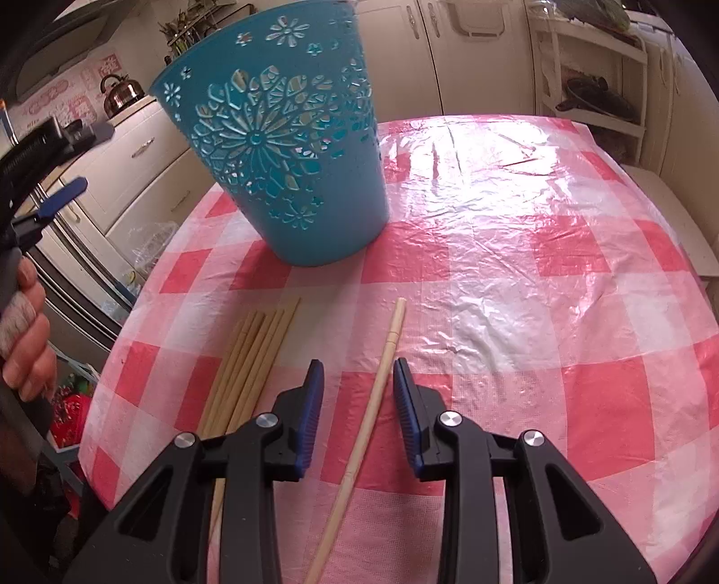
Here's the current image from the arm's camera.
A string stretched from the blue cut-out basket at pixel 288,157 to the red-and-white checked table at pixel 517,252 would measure 141 mm.
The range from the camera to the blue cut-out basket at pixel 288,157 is 119 mm.
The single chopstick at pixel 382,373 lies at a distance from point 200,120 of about 155 mm.
